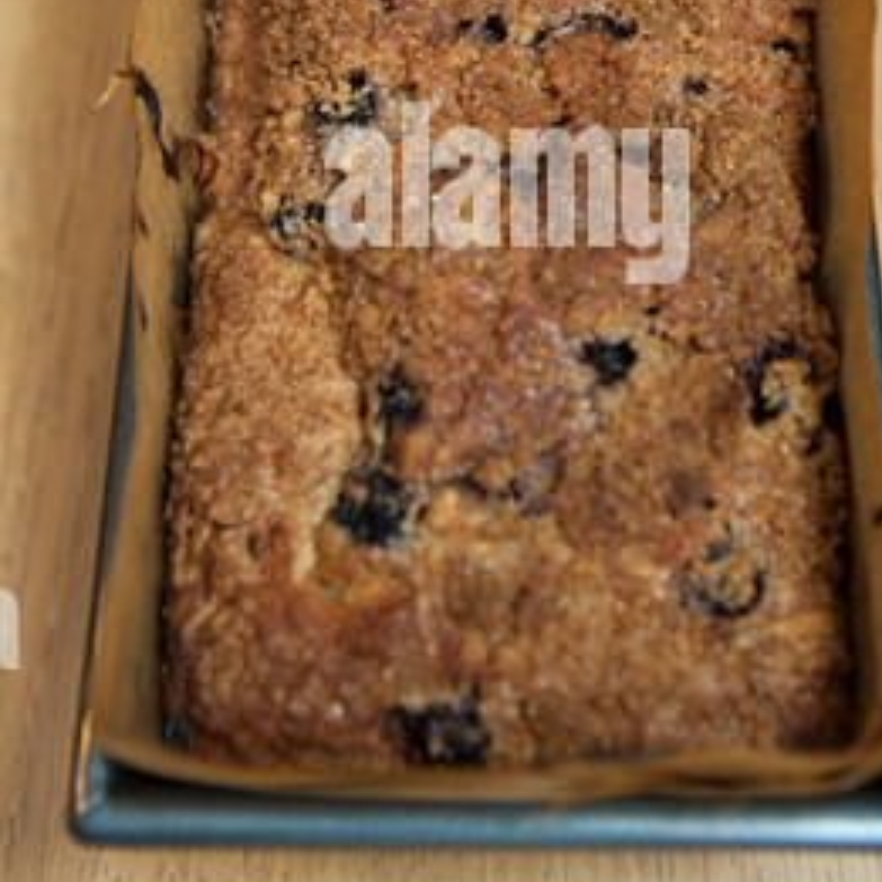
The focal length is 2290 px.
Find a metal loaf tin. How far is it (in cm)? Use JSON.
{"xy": [484, 819], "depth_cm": 33.3}
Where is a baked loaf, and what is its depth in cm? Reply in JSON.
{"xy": [511, 380], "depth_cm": 36.2}
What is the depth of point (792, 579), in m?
0.354
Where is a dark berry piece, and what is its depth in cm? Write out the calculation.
Location: (441, 731)
Edge pixels: (386, 735), (488, 735)
Apparent span = 488 - 386 = 102 px
Physical span: about 1.5 cm
Depth = focal length * physical span / apparent span = 2290 * 1.5 / 102 = 33.7 cm
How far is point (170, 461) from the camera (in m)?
0.375
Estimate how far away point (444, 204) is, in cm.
37.7
